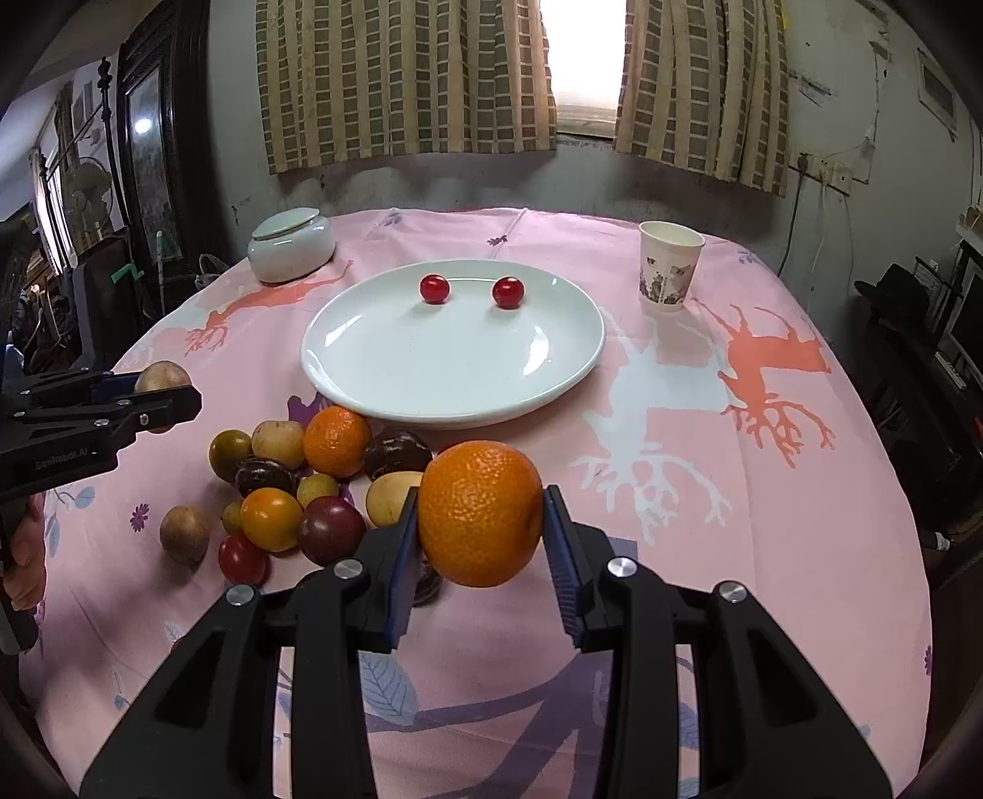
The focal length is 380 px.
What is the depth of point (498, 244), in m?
0.487
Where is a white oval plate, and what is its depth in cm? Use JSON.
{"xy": [466, 362], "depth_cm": 31.1}
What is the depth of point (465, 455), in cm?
10.9
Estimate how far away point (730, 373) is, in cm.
28.2
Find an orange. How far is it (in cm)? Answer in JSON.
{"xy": [479, 500], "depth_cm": 9.9}
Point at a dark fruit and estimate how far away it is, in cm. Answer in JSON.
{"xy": [332, 528], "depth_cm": 17.5}
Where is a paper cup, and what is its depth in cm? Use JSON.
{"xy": [670, 247], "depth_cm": 31.1}
